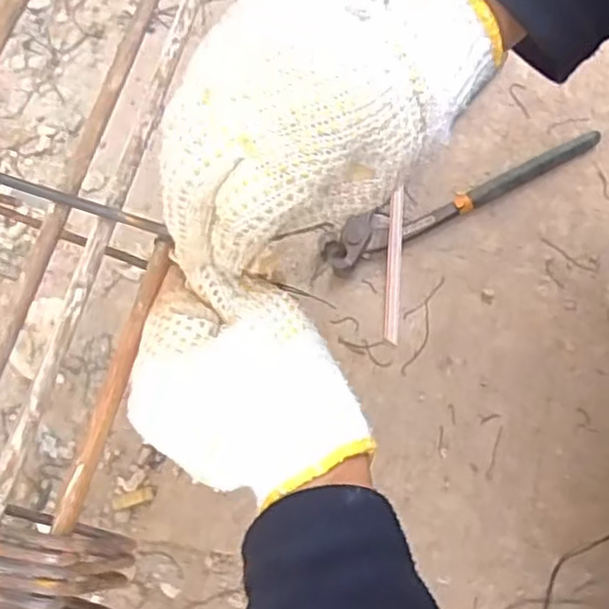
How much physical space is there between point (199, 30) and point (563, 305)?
36.7cm

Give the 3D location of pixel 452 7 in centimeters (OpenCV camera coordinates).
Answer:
(5.4, -10.8, 25.2)

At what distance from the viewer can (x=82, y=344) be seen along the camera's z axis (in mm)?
531

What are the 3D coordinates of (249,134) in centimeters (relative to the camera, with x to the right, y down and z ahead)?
(-1.7, -5.6, 23.6)

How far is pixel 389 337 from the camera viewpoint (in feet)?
1.64

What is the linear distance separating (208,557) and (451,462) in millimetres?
170

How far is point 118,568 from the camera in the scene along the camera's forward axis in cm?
46.2

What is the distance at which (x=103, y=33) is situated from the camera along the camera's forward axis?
60.7 centimetres

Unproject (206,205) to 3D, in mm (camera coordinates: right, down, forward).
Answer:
(-34, -35, 254)

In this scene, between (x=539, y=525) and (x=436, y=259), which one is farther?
(x=436, y=259)

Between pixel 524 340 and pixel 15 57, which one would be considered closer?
pixel 524 340

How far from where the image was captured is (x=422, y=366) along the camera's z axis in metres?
0.49

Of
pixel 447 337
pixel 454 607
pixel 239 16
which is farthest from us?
pixel 447 337

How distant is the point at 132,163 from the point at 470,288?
0.27 meters

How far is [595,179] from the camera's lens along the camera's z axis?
1.679 ft

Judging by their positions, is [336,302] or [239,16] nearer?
[239,16]

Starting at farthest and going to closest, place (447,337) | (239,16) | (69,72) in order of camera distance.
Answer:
(69,72)
(447,337)
(239,16)

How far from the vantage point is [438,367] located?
48.6 cm

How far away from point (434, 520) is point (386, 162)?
0.29 meters

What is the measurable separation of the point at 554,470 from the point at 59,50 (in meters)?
0.51

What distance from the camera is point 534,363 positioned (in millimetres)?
480

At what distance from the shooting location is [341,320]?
508 millimetres

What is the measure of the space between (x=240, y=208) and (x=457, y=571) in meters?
0.32
